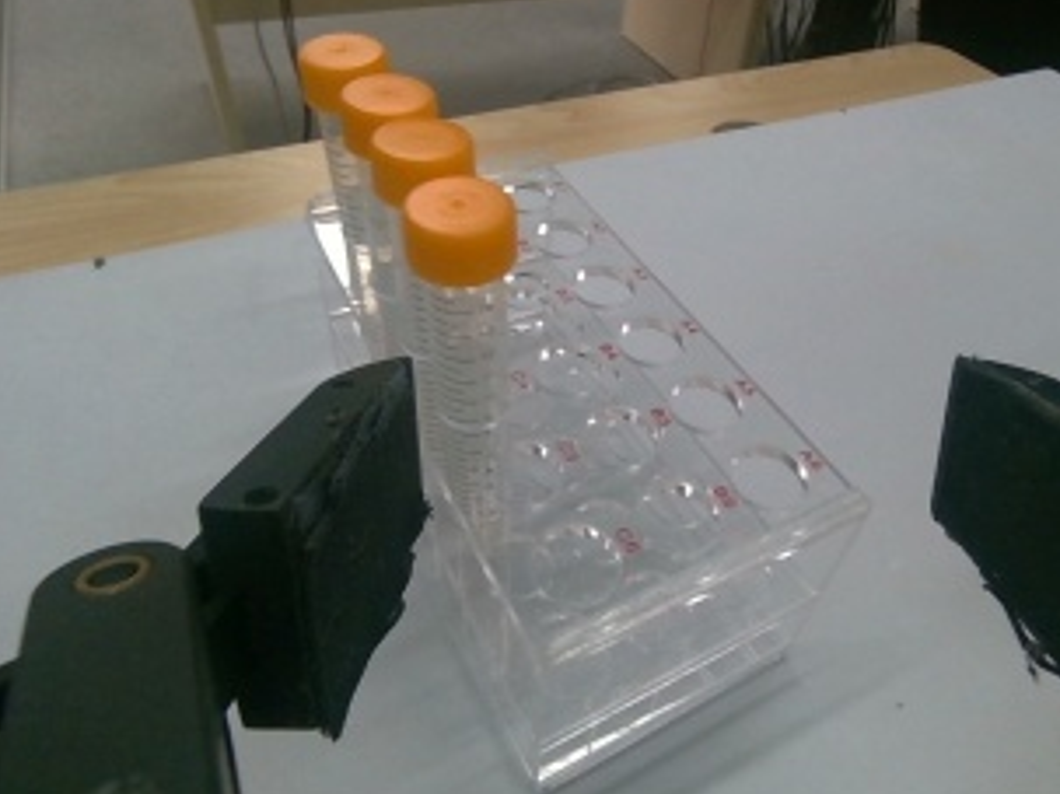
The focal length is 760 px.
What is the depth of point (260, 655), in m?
0.07
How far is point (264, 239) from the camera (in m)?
0.32
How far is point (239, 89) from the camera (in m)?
1.73
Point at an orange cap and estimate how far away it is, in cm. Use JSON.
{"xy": [460, 225], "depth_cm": 13.3}
